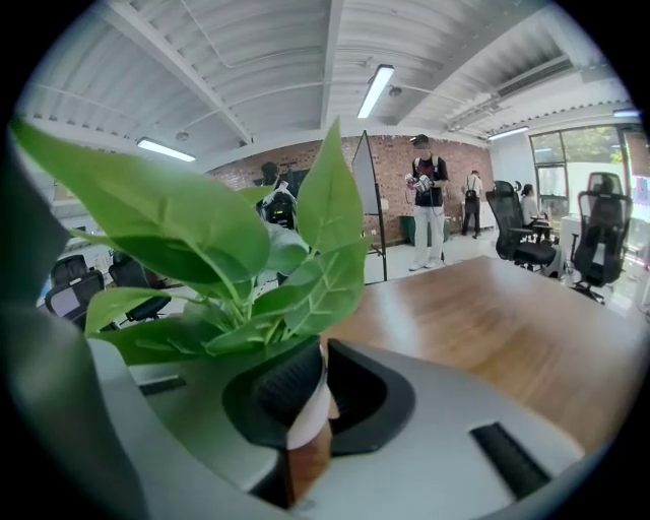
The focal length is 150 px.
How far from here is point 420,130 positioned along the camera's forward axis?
2.71 m

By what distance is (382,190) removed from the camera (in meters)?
3.04

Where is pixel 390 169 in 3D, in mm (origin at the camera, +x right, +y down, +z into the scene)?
(1453, -1952, 2941)

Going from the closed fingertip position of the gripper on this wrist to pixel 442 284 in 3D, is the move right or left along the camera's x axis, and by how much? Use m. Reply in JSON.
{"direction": "right", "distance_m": 0.281}

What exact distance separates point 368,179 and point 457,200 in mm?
3454

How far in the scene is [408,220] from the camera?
2931 millimetres

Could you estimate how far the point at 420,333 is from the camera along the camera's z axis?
7.75 inches

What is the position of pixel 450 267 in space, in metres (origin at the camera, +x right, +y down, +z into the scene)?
(0.363, 0.028, 0.368)

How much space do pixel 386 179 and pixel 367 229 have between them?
3.893 ft

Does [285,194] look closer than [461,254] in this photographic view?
Yes

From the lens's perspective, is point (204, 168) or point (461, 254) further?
point (204, 168)

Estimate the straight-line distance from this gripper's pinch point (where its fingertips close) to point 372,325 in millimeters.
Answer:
171

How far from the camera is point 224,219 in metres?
0.08

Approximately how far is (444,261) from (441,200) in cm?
100.9

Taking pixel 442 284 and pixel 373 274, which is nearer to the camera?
pixel 442 284

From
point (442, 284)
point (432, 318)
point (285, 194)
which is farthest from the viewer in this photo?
point (285, 194)

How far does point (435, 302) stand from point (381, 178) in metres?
3.42

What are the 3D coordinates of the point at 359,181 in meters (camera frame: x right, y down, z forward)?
(0.529, -1.168, 2.164)

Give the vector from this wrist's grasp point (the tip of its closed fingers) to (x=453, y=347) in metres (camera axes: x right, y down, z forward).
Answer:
(0.183, 0.070, 0.048)

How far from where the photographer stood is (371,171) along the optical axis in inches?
56.06

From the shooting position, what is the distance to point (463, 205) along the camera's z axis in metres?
3.21

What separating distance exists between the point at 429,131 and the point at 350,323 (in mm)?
4817

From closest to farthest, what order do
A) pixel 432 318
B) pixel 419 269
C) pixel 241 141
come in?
1. pixel 432 318
2. pixel 419 269
3. pixel 241 141

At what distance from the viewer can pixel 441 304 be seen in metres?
0.24

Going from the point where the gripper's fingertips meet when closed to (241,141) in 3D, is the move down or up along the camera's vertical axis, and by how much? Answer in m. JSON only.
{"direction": "up", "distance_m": 2.575}

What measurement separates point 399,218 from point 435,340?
3.53 m

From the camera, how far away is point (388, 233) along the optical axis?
3247mm
